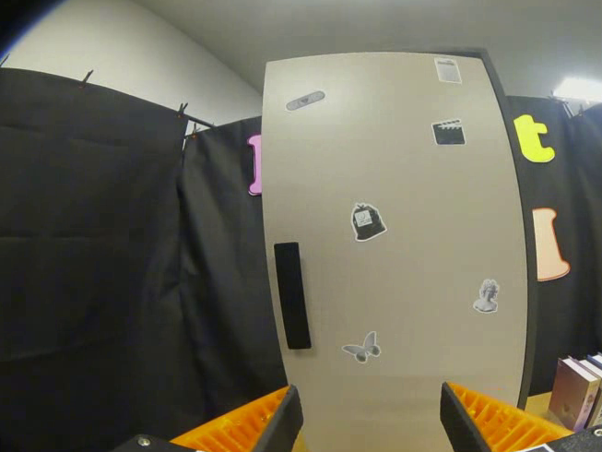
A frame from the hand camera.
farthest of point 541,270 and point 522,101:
Point 522,101.
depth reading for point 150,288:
992 mm.
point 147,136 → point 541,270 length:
1693 mm.
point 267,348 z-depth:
967 mm.
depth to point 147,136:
1130 mm.
